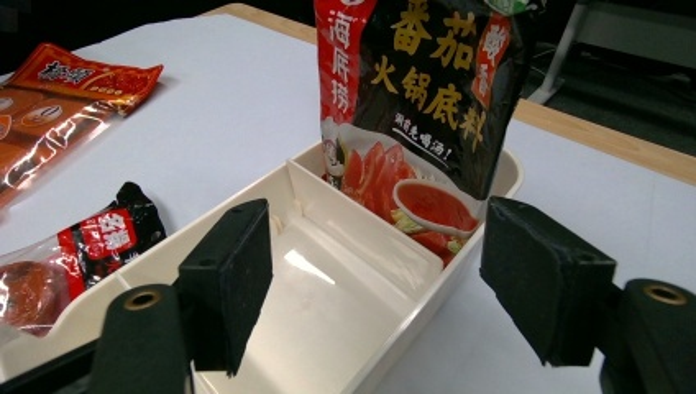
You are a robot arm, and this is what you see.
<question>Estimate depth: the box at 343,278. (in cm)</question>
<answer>24.5 cm from the camera.</answer>
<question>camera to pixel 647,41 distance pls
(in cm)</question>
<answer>It's about 130.3 cm away.</answer>
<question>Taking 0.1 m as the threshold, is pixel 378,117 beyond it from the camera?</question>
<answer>Yes.</answer>
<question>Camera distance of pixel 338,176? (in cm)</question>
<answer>Around 25.2 cm.</answer>
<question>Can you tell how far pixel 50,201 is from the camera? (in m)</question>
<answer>Close to 0.308 m.</answer>
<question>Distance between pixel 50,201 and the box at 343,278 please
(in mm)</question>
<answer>About 269 mm apart.</answer>
